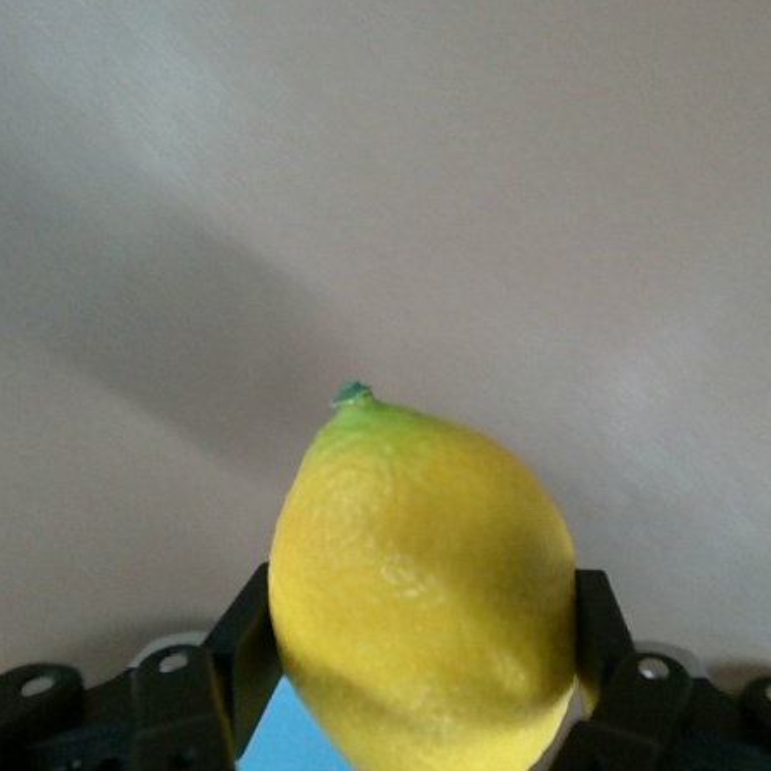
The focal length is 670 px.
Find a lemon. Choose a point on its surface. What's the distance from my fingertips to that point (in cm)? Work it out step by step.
Where the fingertips would meet: at (432, 616), depth ≈ 16.4 cm
Lemon: at (421, 558), depth ≈ 13.1 cm
Ahead = object depth - fingertip depth = 13.1 - 16.4 = -3.3 cm
Right of the fingertips ≈ 0.0 cm
Down from the fingertips ≈ -2.4 cm
Distance = √(ahead² + right² + down²) = √((-3.3)² + 0.0² + (-2.4)²) = 4.1 cm
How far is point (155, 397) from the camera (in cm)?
25.7
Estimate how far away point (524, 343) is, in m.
0.280
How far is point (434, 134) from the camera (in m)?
0.262
